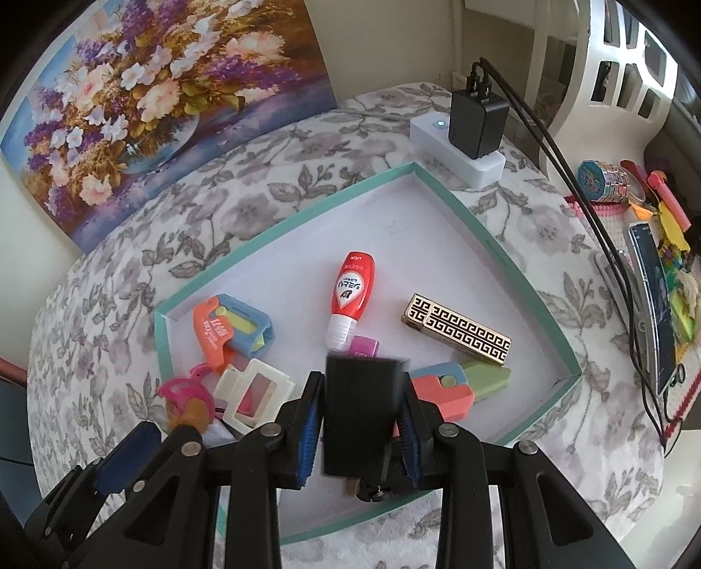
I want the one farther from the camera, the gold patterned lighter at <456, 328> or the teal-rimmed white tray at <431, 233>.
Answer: the teal-rimmed white tray
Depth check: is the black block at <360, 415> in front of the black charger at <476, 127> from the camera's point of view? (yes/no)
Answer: yes
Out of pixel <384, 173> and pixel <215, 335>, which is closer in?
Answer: pixel <215, 335>
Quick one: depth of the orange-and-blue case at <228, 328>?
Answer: 0.194 metres
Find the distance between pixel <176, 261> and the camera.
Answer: 0.273 metres
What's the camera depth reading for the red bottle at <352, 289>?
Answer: 0.195 metres
